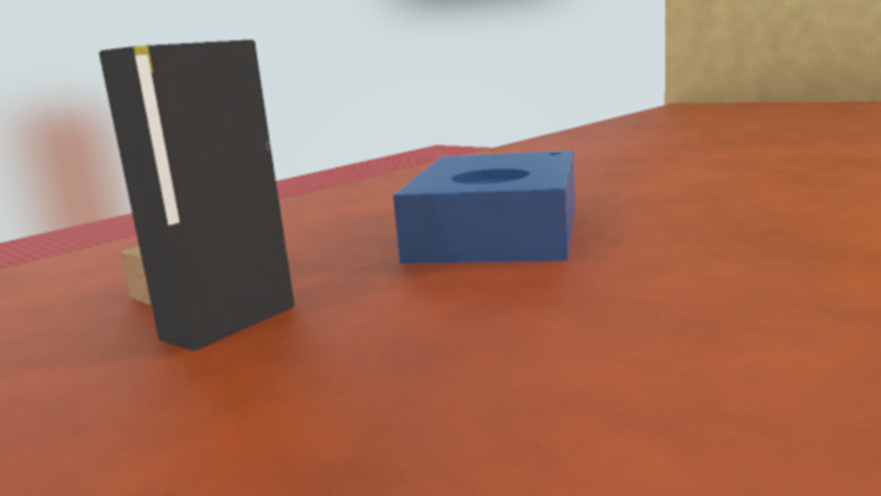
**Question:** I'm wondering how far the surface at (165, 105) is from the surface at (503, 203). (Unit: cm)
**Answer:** about 15.2 cm

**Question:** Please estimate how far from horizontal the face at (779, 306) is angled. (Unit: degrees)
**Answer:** about 0 deg

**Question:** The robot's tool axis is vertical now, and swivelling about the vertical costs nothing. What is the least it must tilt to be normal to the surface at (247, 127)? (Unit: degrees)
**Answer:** about 90 deg

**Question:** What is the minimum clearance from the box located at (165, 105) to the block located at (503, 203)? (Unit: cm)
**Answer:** about 6.6 cm

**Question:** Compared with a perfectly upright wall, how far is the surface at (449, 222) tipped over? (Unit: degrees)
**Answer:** about 0 deg

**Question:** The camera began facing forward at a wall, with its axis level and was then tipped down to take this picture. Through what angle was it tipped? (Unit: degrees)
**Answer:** about 16 deg

